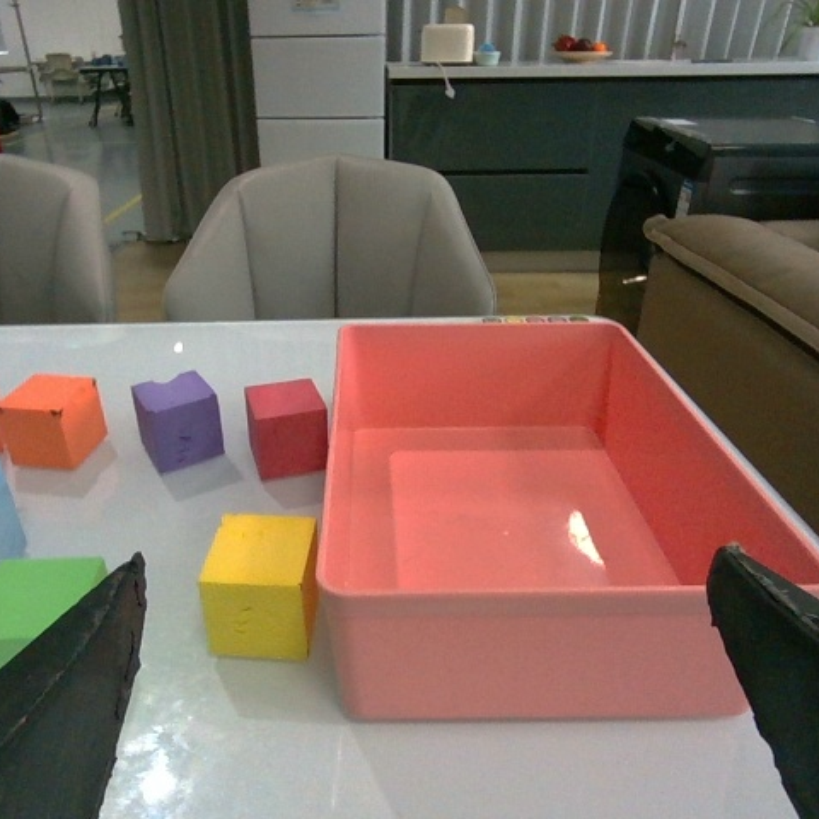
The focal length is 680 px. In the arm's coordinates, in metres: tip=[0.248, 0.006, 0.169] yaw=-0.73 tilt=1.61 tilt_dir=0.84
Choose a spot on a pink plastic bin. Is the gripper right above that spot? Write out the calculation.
Pink plastic bin: pixel (360, 633)
Spot straight below the gripper: below the picture
Offset right in the picture ≈ -0.006 m
Offset up in the picture ≈ 0.166 m
Picture right, in the arm's axes = (cos(yaw), sin(yaw)) = (cos(-0.73), sin(-0.73)) = (0.745, -0.667)
Picture up, in the arm's axes = (-sin(yaw), cos(yaw)) = (0.667, 0.745)
Move = offset right · picture right + offset up · picture up = -0.006 · (0.745, -0.667) + 0.166 · (0.667, 0.745) = (0.106, 0.128) m
Target = tip + move = (0.248, 0.006) + (0.106, 0.128) = (0.354, 0.134) m
Distance to move = √(0.106² + 0.128²) = 0.166 m
Lined up (within 0.02 m)? 0.166 ≥ 0.02, so no
